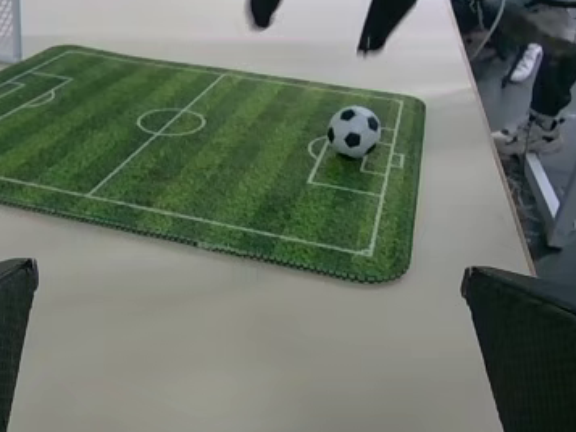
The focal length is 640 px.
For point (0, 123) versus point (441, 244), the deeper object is point (0, 123).
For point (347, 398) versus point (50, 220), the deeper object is point (50, 220).
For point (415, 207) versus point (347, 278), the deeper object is point (415, 207).
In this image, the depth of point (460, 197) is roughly 10.5 in.
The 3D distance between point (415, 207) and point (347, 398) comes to 4.3 in.
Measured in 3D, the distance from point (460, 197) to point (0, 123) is 8.0 in.
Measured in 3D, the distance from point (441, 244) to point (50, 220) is 5.4 in.
